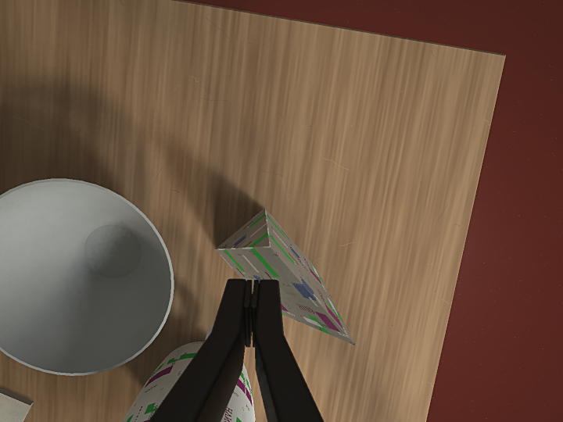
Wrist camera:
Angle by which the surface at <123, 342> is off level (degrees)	63
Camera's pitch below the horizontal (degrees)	80
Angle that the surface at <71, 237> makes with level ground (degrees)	54
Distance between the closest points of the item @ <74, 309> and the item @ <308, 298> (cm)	4.0
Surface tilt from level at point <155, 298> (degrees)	59
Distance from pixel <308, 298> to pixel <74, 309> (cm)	18.7
